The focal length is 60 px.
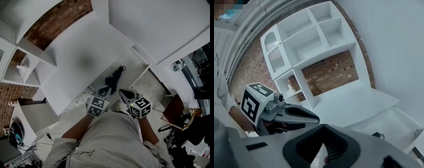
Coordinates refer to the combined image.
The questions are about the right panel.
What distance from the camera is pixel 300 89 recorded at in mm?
692

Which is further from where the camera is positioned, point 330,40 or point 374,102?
point 330,40

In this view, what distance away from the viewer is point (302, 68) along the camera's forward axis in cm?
86.7

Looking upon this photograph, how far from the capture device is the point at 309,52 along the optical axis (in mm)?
844

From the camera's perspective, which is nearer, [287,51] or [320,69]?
[287,51]

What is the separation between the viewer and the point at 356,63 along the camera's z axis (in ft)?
2.380

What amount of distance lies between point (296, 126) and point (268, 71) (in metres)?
1.323

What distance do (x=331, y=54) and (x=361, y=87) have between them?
553mm

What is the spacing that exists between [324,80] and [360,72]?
503 mm

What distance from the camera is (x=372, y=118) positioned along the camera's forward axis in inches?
12.37

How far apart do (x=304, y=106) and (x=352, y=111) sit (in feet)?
2.214

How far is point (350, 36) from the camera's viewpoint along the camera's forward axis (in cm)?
56.6

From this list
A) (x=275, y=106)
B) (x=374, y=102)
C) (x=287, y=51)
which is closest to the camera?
(x=275, y=106)

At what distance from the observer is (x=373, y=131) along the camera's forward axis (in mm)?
260

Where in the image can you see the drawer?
[401, 122]

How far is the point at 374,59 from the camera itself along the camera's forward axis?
2.329 feet

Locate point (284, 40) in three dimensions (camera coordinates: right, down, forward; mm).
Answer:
(-417, -541, 677)

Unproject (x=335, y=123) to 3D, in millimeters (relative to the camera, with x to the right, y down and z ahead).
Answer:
(108, 253, 361)
